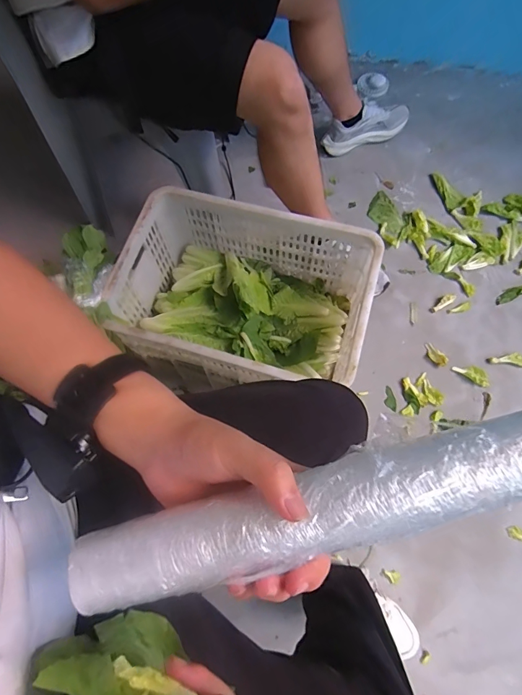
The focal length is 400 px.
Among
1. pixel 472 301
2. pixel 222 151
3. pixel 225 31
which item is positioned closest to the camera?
pixel 225 31

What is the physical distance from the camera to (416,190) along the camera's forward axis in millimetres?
1220

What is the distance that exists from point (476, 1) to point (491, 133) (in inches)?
16.12

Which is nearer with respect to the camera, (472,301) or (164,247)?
(164,247)

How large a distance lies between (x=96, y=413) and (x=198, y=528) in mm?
110

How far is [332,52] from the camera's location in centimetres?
97.7

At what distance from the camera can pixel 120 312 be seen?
883mm

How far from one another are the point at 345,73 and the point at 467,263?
60.1 cm

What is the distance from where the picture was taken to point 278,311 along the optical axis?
996 mm

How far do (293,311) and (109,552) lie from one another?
0.801 m

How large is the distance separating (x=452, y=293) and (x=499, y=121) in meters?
0.667

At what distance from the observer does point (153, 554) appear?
22.8cm

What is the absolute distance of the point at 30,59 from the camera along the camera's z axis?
0.876m

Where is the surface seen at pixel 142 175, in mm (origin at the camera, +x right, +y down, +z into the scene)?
(-370, -537, 1231)

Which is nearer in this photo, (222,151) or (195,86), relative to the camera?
(195,86)

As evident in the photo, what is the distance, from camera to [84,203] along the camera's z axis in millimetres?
1375

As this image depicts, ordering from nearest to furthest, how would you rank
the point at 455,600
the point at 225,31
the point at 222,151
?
the point at 225,31 < the point at 455,600 < the point at 222,151

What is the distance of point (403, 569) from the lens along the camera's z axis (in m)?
0.891

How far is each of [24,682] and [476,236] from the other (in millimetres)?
1292

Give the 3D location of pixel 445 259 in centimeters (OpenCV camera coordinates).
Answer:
(51.9, -25.0, 114.0)

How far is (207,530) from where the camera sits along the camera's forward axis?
230mm

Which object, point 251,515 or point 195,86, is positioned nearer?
point 251,515

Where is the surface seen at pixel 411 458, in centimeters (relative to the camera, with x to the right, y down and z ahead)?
(8.6, 6.4, 23.1)
